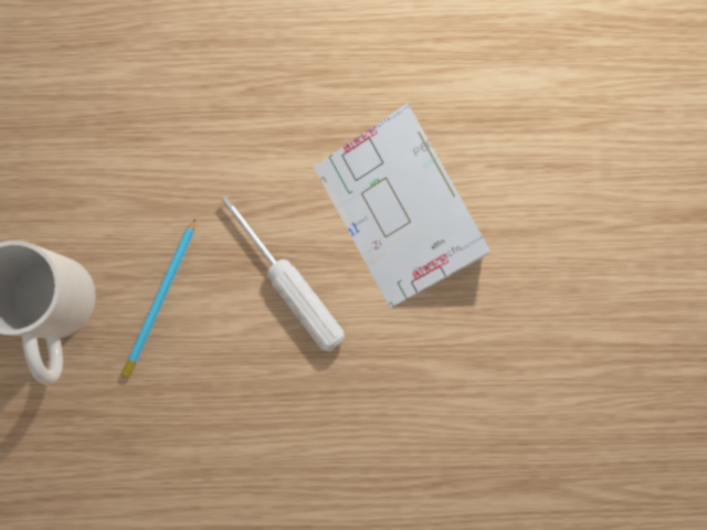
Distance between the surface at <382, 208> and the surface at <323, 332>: 0.108 m
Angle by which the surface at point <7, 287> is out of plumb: 0 deg
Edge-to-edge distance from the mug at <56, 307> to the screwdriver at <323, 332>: 0.121 m
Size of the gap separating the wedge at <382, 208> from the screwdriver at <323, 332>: 0.042 m
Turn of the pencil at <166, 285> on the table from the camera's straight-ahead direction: 26 deg
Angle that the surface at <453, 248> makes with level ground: 28 deg
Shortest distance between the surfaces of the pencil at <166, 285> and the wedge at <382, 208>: 0.103 m
